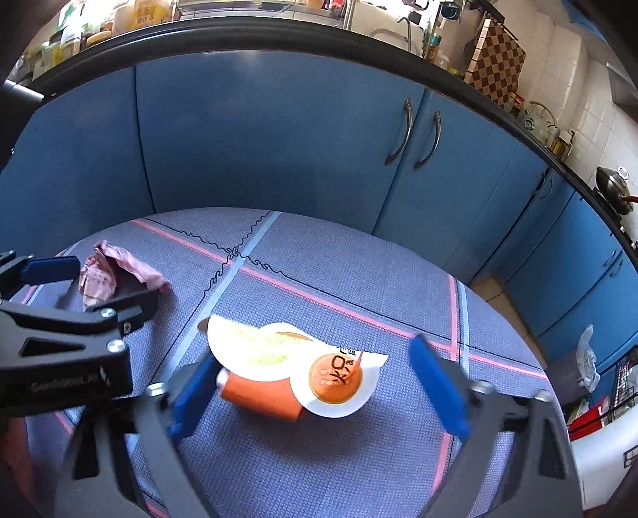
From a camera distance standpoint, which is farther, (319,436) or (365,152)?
(365,152)

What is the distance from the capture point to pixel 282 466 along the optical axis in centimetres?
8.9

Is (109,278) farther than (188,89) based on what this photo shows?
No

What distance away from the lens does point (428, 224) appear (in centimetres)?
51.8

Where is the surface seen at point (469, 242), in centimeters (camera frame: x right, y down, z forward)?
(48.9, -9.2, 68.7)

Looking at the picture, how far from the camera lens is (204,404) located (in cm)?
8.1

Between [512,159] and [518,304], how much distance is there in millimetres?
983

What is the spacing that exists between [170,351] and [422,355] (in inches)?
5.11

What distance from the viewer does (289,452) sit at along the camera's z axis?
0.094 metres

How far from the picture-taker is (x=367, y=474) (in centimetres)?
9.0

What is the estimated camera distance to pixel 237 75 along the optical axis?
18.5cm

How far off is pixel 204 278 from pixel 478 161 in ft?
1.792

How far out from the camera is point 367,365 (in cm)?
9.5

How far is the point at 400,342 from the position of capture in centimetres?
14.6

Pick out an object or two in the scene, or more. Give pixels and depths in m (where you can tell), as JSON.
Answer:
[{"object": "wrapper", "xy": [98, 282]}, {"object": "peeled white lid", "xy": [295, 370], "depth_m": 0.089}]

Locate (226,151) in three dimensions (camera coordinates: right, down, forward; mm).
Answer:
(-109, -142, 250)

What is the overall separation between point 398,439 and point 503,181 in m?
0.685

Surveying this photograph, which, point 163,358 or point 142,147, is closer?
point 163,358
